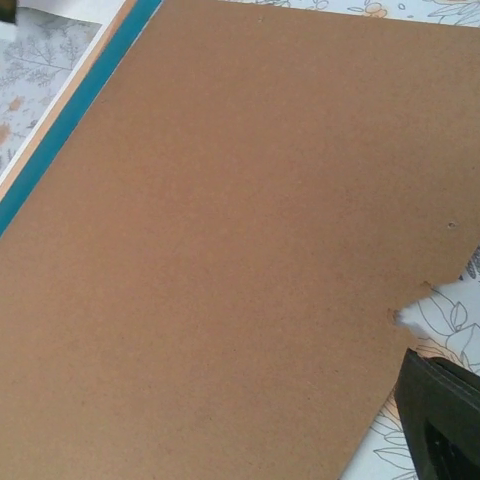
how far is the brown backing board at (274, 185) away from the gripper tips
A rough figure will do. Something like 0.18 metres.
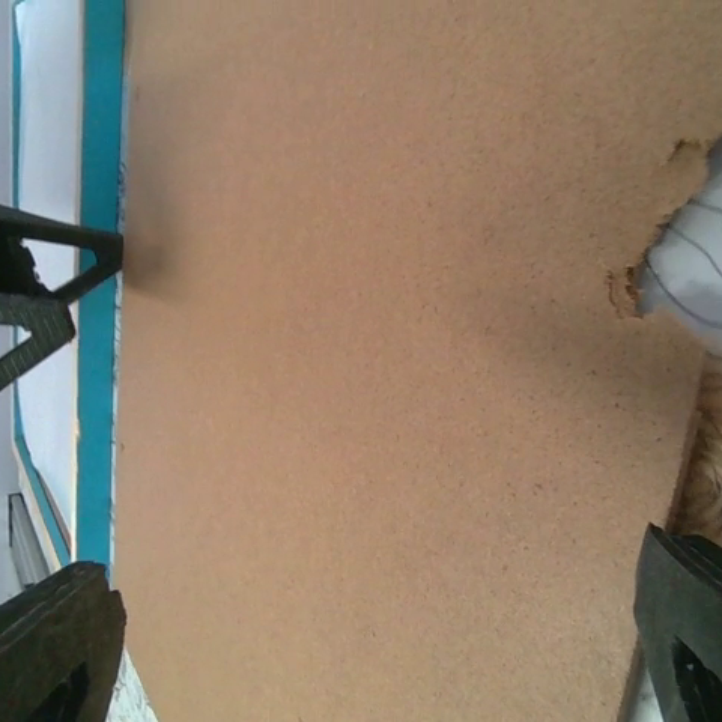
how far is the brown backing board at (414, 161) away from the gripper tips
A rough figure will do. Something like 0.09 metres.
